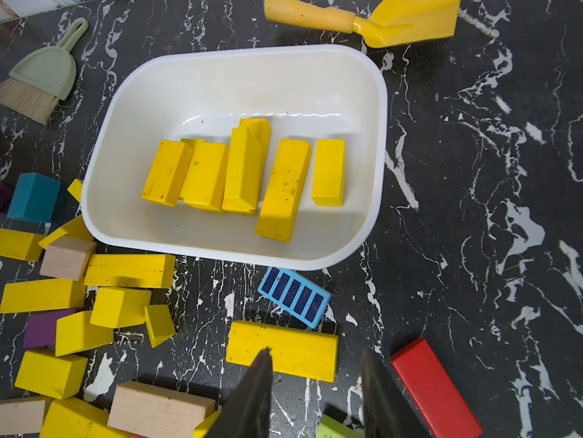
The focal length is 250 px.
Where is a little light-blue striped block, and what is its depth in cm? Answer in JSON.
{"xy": [290, 291], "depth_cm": 20.6}
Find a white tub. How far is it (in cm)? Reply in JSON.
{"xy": [317, 88], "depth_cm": 22.5}
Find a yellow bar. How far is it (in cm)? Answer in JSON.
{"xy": [304, 352], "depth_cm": 19.2}
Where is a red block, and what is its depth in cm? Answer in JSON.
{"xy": [438, 399], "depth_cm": 16.9}
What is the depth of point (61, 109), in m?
0.332
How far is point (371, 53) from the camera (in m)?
0.261
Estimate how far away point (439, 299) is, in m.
0.196
